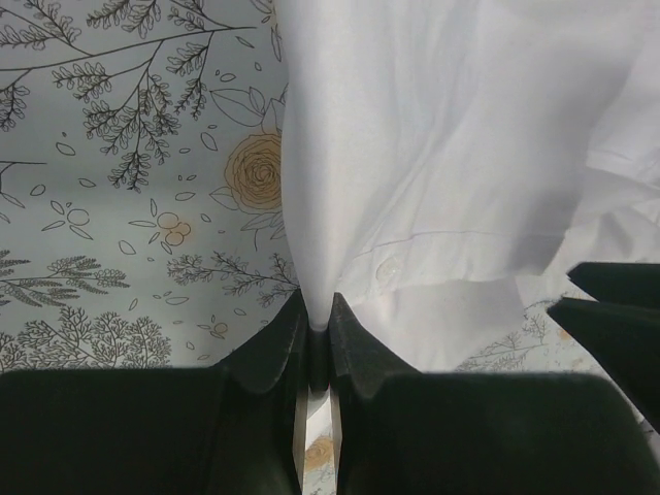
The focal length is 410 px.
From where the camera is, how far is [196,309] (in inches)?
8.58

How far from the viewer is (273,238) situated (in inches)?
8.55

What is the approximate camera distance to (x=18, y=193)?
16.0cm

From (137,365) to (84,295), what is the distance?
52 mm

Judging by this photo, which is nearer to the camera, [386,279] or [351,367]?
[351,367]

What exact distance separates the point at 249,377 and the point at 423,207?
17.7 cm

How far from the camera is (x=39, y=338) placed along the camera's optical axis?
19.0 centimetres

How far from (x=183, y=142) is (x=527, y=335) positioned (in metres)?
0.346

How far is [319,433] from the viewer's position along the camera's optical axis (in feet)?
1.027

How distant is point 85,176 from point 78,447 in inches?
6.51

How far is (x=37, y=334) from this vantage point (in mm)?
189

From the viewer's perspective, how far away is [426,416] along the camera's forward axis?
3.3cm

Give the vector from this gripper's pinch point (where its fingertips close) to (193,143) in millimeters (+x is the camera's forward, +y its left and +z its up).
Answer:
(29, 56, 66)

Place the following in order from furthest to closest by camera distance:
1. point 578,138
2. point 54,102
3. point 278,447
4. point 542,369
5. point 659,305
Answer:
point 542,369 > point 578,138 > point 659,305 > point 54,102 > point 278,447

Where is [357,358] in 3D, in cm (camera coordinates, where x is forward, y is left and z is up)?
(8.4, -0.7, -2.2)

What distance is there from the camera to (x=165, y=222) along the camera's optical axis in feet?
0.622

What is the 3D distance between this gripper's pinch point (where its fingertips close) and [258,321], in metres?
0.099

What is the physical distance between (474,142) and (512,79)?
0.037 meters

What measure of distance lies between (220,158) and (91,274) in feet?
0.265

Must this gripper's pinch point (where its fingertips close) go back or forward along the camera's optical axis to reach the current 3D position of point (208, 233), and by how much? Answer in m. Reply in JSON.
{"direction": "forward", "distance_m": 0.052}

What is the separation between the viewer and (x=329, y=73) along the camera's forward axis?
0.553 feet

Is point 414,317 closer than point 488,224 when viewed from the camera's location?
No

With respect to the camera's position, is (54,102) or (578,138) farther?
(578,138)

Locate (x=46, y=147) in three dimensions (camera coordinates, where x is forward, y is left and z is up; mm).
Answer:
(157, 108, 41)

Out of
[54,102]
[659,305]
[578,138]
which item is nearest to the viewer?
[54,102]

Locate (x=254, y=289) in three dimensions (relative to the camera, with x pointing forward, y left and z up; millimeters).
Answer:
(227, 38, -21)

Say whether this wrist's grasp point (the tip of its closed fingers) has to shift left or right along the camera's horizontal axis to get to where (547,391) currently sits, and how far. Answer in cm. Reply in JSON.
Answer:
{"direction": "right", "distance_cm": 2.0}
